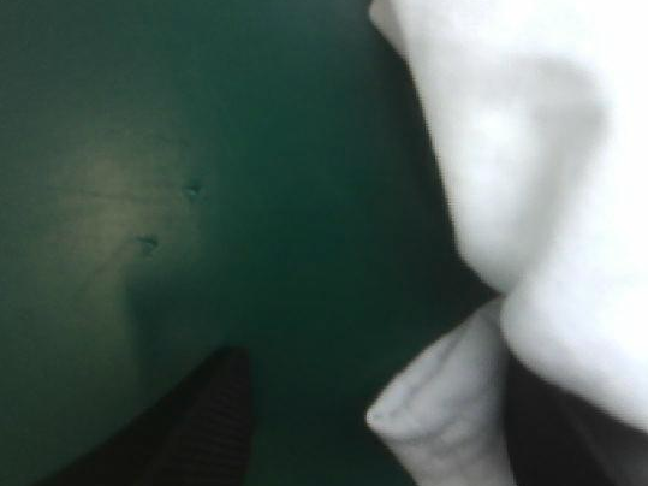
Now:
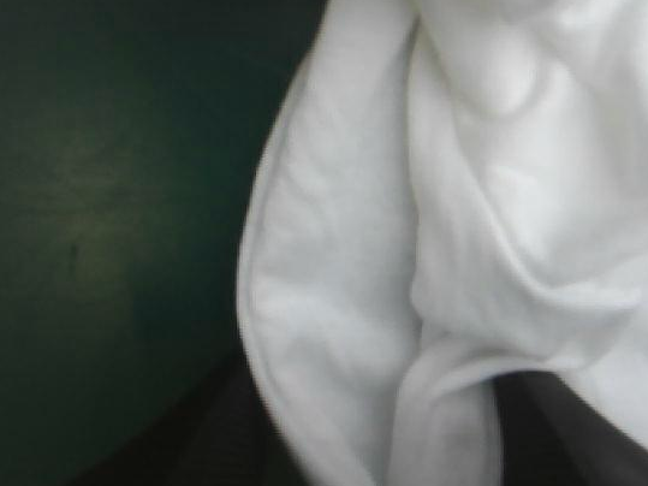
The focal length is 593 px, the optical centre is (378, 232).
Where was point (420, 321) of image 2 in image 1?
out of view
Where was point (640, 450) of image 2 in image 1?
on the gripper
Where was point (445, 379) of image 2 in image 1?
out of view
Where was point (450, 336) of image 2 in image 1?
out of view
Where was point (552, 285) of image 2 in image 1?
out of view
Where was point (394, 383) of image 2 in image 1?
out of view
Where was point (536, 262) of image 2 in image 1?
out of view
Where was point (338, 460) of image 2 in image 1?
out of view
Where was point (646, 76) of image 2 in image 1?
out of view
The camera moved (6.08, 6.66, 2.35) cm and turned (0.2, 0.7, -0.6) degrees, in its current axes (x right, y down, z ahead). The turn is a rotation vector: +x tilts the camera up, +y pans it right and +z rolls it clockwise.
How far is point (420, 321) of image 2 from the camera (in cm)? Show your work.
In image 1: out of view, so can't triangulate
Estimated depth ≈ 11.3 cm
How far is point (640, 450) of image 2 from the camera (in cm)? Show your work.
In image 1: it moves with the camera, so can't triangulate
Estimated depth ≈ 8.0 cm
